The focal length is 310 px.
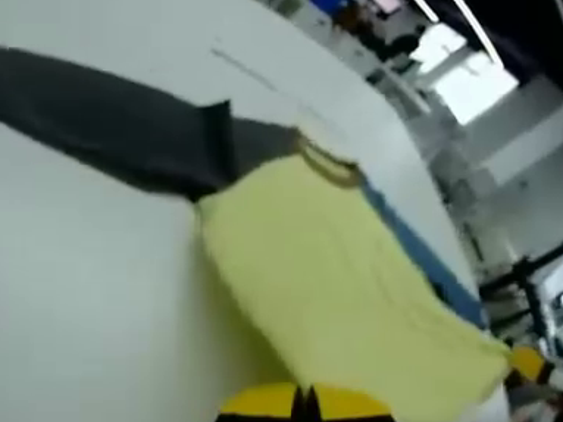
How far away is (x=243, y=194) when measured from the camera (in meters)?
0.276

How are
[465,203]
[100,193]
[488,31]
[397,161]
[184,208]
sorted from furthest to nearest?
1. [488,31]
2. [465,203]
3. [397,161]
4. [184,208]
5. [100,193]

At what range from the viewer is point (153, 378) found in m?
0.148

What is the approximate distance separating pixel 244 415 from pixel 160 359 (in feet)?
0.336

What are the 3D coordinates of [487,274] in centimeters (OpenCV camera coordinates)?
(139.6, 39.3, 175.8)

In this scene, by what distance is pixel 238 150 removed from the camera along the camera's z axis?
0.320 metres

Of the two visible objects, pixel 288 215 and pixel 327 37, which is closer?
pixel 288 215

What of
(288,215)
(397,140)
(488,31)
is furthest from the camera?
(488,31)

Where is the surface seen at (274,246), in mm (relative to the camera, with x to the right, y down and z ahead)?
(-6, 28, 253)

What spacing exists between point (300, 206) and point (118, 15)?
37.2cm

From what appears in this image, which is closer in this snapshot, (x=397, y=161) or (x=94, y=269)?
(x=94, y=269)

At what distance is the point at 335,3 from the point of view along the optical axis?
2016 millimetres

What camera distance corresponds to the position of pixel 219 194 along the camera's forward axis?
25.9 cm

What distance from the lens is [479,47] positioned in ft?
14.722

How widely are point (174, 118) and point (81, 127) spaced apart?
9.6 cm

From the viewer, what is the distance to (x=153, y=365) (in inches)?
6.04

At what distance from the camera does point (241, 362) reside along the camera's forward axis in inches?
7.48

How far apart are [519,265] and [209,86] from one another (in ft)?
3.020

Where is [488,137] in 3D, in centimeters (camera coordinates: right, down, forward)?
(287.0, -113.7, 362.2)

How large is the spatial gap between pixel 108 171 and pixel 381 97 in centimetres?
114.9

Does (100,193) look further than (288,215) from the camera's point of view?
No

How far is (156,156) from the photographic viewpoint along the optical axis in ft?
0.794

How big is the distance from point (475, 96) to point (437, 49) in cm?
137.3
